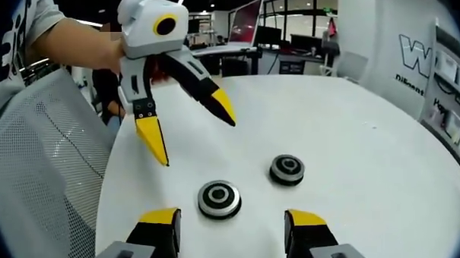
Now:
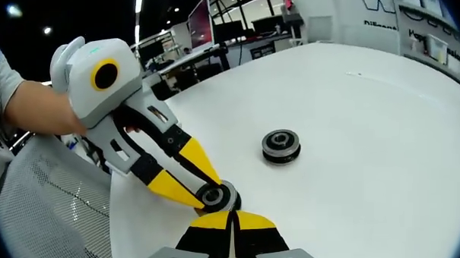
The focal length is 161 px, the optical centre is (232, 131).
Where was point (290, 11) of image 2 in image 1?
[331, 38]
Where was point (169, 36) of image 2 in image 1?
[207, 19]
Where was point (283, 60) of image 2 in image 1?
[311, 85]
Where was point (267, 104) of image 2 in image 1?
[285, 125]
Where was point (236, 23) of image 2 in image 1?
[276, 30]
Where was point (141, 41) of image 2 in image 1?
hidden
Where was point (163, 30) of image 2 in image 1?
[204, 11]
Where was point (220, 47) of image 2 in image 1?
[256, 51]
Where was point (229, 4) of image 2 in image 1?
[276, 10]
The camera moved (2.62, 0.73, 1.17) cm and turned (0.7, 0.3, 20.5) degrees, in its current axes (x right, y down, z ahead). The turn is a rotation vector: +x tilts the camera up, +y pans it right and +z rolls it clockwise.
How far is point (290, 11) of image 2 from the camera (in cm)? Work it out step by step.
In image 1: (331, 38)
Lens distortion: too large to triangulate
Depth by eye ≈ 180.0 cm
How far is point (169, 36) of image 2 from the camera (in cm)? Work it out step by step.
In image 1: (207, 19)
Lens distortion: too large to triangulate
Depth by eye ≈ 414.8 cm
